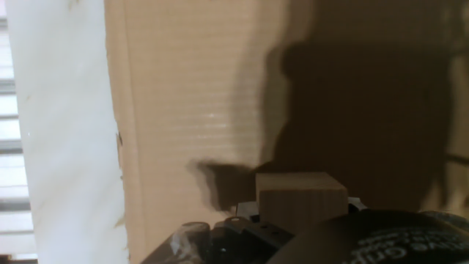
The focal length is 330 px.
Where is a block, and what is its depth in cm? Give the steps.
Location: (302, 198)
Opposite edges: (259, 204), (348, 202)
Span in the image = √((348 - 259)² + (204 - 202)²) = 89 px
Real span ≈ 4.2 cm
Distance from the camera = focal length · real span / span in the image = 330 · 4.2 / 89 = 15.6 cm
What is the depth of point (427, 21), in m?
0.24
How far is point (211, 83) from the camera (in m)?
0.24
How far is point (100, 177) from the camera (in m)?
0.25
